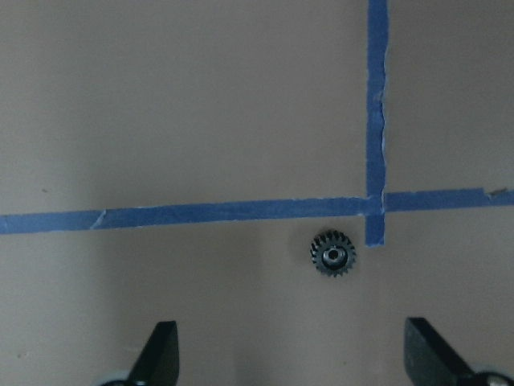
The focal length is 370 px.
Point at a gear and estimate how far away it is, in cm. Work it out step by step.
Position in the image: (332, 251)
Endpoints: (323, 233), (342, 273)
Size in the image = √((342 − 323)² + (273 − 233)²) = 44 px
Actual size ≈ 2.3 cm
Distance from the camera = focal length × actual size ÷ size in the image = 370 × 2.3 ÷ 44 = 19.3 cm
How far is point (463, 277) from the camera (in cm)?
19.6
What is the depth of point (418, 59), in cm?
17.6
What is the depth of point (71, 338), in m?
0.201
